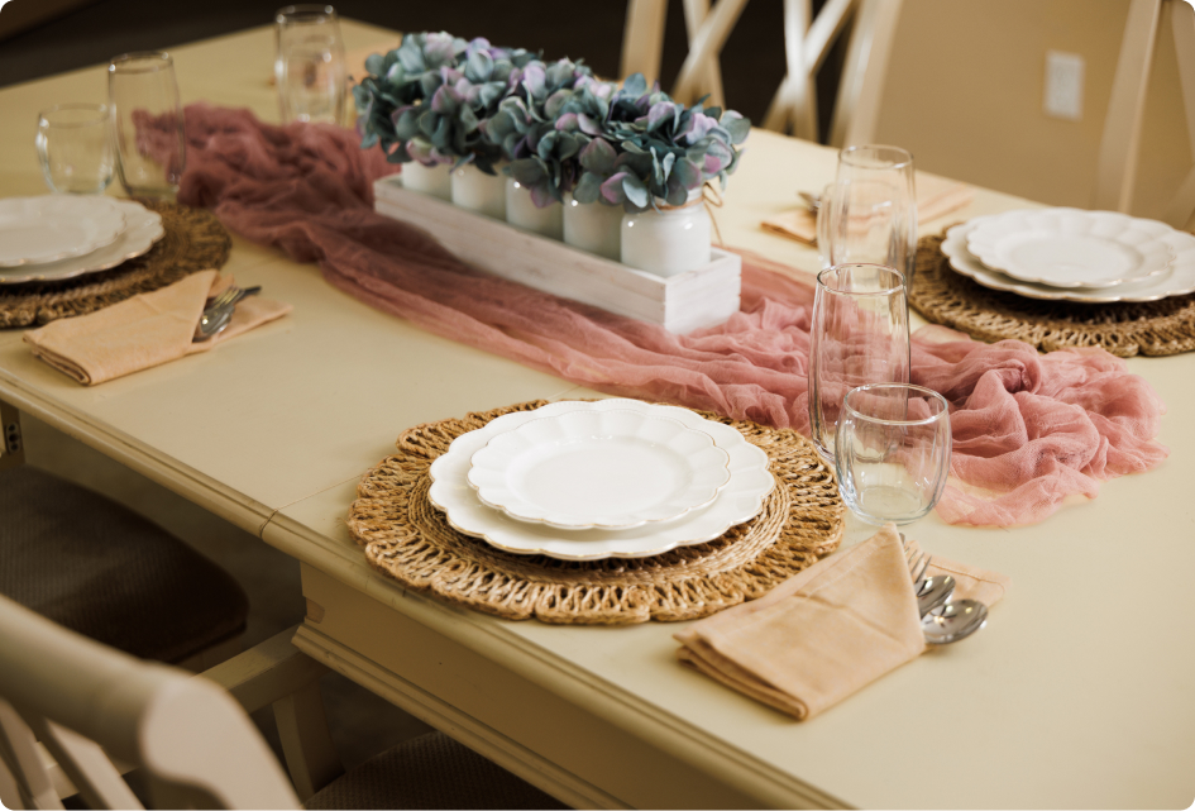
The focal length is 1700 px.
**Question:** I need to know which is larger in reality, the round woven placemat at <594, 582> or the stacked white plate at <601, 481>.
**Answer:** The round woven placemat is bigger.

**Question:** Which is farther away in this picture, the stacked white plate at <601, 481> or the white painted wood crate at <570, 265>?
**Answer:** My answer is the white painted wood crate.

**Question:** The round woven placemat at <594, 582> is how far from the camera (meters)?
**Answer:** Around 1.26 metres.

